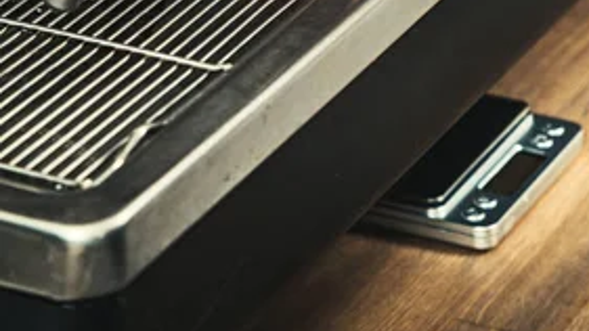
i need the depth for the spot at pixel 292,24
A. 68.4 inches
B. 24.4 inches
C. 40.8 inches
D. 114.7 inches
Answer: C. 40.8 inches
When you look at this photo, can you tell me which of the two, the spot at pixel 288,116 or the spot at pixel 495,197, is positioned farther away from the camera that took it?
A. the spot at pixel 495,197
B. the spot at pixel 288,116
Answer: A. the spot at pixel 495,197
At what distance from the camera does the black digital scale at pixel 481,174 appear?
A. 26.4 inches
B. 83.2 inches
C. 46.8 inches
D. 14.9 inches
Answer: C. 46.8 inches
